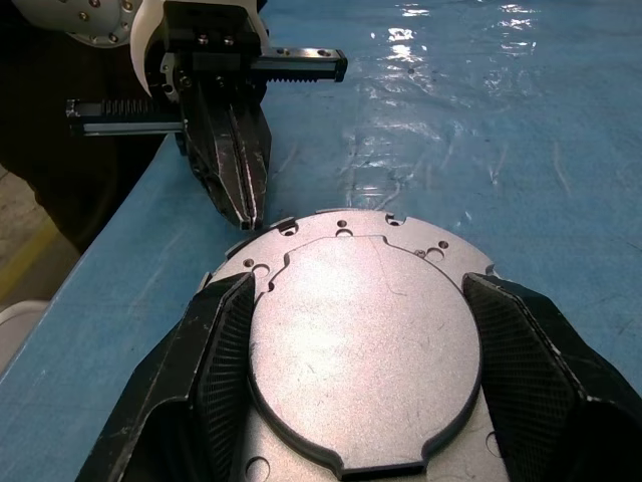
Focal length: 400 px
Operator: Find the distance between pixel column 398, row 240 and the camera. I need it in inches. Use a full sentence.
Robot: Pixel column 398, row 240 appears at a camera distance of 4.5 inches.
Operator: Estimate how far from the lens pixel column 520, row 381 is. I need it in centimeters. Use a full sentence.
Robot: Looking through the camera, pixel column 520, row 381 is about 7.4 centimeters away.
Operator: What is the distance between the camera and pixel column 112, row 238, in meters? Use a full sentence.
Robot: Pixel column 112, row 238 lies at roughly 0.206 meters from the camera.
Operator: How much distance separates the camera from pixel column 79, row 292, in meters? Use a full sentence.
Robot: The range from the camera to pixel column 79, row 292 is 0.182 meters.
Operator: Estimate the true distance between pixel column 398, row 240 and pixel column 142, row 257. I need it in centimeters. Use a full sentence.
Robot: The 3D distance between pixel column 398, row 240 and pixel column 142, row 257 comes to 13.6 centimeters.
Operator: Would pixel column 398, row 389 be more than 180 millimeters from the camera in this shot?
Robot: Nope
